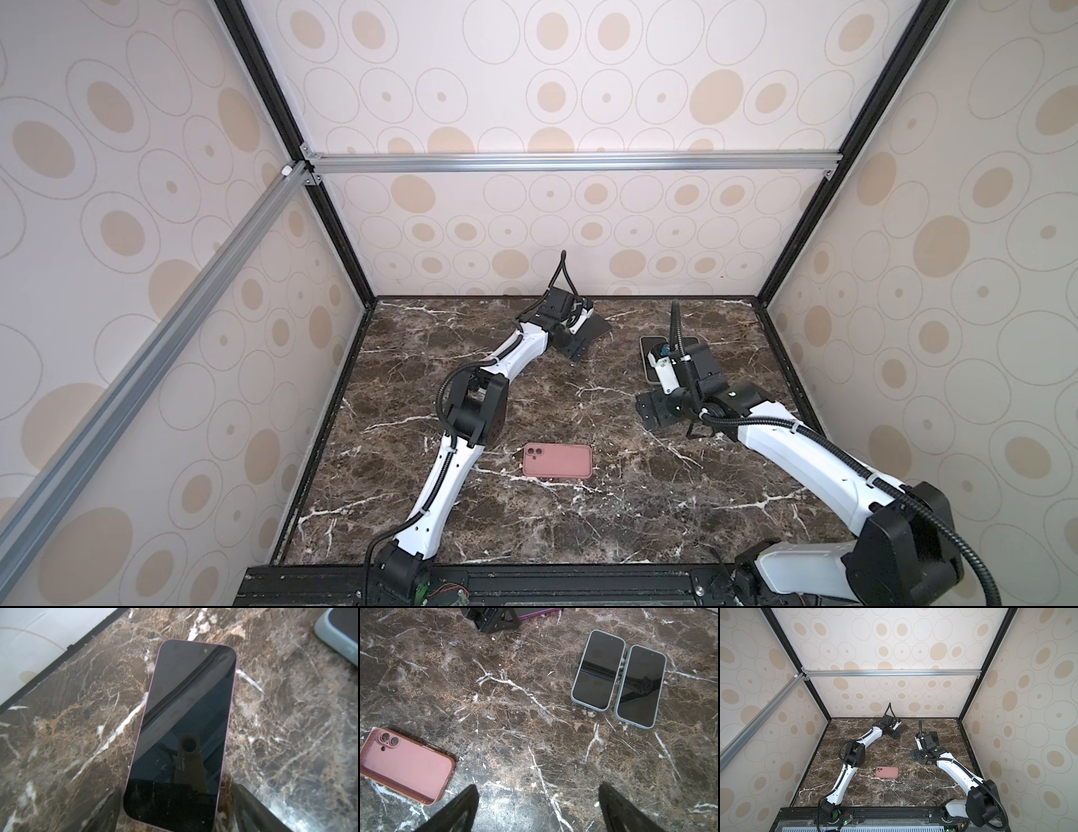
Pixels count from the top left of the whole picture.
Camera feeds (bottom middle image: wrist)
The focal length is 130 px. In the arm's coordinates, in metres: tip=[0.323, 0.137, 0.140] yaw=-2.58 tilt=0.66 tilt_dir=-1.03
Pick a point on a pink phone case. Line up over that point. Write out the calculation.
Pink phone case: pixel (404, 765)
Going straight down, the gripper lands at: (536, 764)
Error right in the picture ≈ -0.227 m
Error up in the picture ≈ 0.002 m
Picture right, in the arm's axes = (cos(yaw), sin(yaw)) = (cos(-2.58), sin(-2.58)) = (-0.846, -0.533)
Picture up, in the arm's axes = (-sin(yaw), cos(yaw)) = (0.533, -0.846)
Move = error right · picture right + error up · picture up = -0.227 · (-0.846, -0.533) + 0.002 · (0.533, -0.846) = (0.193, 0.119) m
Goal = tip + move = (0.323, 0.137) + (0.193, 0.119) = (0.516, 0.256) m
Length of the move = √(0.193² + 0.119²) = 0.227 m
Lined up to begin with (within 0.02 m)? 0.227 ≥ 0.02, so no
